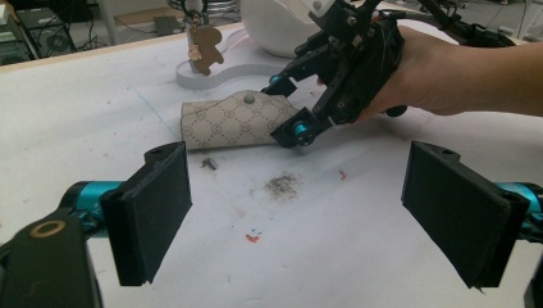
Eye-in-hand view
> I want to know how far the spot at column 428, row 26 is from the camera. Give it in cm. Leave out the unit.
60
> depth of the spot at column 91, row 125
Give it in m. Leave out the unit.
0.27
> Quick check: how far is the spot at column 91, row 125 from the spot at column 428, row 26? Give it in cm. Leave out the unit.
67
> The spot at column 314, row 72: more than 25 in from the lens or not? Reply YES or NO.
NO
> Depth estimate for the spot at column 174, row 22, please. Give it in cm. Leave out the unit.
230
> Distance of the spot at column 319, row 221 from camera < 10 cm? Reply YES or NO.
NO
